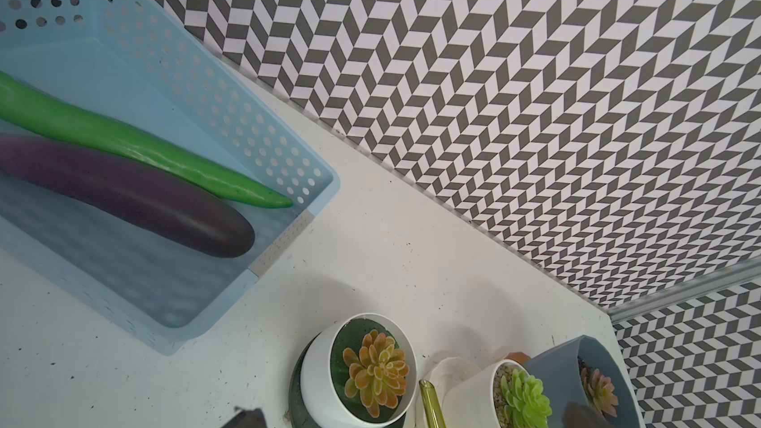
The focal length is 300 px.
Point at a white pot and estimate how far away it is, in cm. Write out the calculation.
Location: (325, 408)
Edge pixels: (303, 399), (413, 352)
Size in the image = sqrt((413 - 303)^2 + (399 - 352)^2) = 120 px
Real size ≈ 11.2 cm
Depth = focal length * real size / size in the image = 300 * 11.2 / 120 = 28.0 cm
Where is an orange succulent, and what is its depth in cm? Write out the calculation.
Location: (379, 368)
Edge pixels: (359, 350), (397, 405)
Size in the image = sqrt((397 - 359)^2 + (405 - 350)^2) = 67 px
Real size ≈ 5.6 cm
Depth = focal length * real size / size in the image = 300 * 5.6 / 67 = 25.1 cm
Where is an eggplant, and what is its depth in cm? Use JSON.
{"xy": [137, 192], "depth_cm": 24.8}
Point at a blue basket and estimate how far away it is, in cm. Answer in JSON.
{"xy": [68, 28], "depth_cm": 31.3}
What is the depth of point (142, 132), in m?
0.286
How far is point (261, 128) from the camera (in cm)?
33.3
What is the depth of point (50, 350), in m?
0.214
